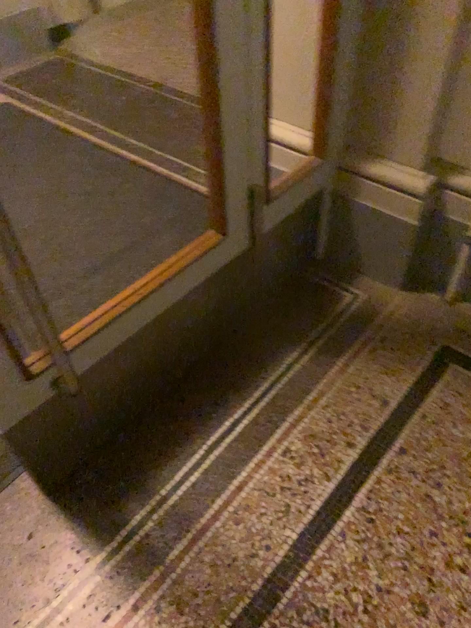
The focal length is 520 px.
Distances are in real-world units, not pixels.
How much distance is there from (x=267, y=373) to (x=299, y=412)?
167mm

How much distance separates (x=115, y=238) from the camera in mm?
2109

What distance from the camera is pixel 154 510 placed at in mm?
1340

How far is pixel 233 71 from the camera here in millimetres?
1142

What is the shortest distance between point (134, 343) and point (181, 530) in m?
0.48

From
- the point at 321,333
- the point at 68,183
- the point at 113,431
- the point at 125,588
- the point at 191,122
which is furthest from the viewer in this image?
the point at 191,122

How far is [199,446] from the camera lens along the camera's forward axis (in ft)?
4.80

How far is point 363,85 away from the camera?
1555 mm

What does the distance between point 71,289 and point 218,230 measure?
64 cm

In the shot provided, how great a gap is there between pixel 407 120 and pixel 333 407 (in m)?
0.87

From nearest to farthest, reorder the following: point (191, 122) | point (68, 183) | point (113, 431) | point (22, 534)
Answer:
point (22, 534), point (113, 431), point (68, 183), point (191, 122)

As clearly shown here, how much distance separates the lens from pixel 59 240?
211cm

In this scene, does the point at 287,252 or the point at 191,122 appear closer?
the point at 287,252

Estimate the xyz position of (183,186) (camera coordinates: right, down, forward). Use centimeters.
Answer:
(-23, -54, 234)

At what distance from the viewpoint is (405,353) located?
166 centimetres

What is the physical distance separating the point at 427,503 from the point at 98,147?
2190 mm

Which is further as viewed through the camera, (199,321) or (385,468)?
(199,321)

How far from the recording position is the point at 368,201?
5.67ft

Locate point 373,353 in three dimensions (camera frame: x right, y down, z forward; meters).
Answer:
(0.44, 0.15, 1.66)

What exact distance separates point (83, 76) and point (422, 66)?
2462 mm

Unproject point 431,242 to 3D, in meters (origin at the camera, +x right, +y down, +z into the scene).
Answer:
(0.66, -0.22, 1.75)

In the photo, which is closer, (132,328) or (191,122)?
(132,328)

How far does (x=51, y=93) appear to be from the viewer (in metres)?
3.09
